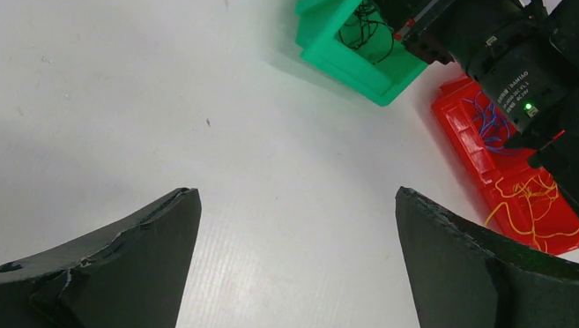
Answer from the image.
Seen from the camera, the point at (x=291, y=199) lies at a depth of 13.9 in.
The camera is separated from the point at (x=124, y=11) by 11.9 in.
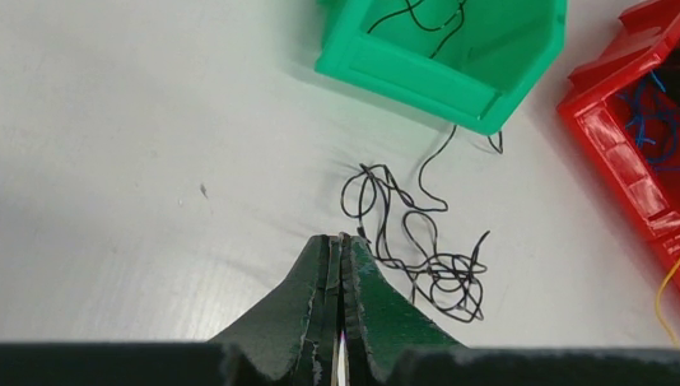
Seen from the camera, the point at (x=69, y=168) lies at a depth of 10.1 in.
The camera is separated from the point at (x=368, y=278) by 4.2 in.
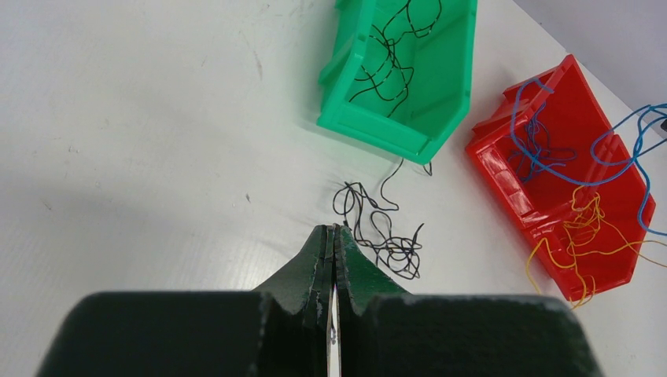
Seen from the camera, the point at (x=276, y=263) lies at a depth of 11.2 in.
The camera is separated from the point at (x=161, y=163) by 10.1 in.
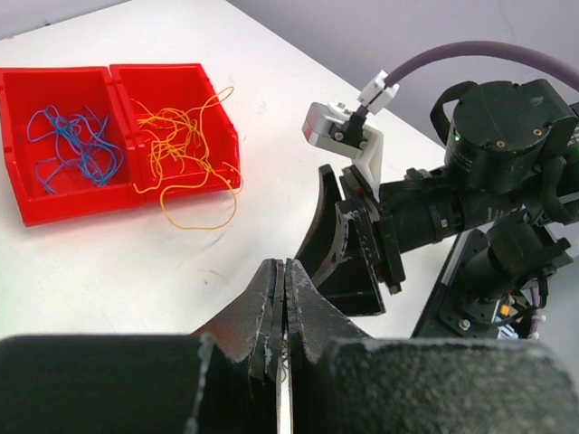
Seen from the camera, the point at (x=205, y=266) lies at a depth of 18.1 in.
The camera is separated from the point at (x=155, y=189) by 17.8 in.
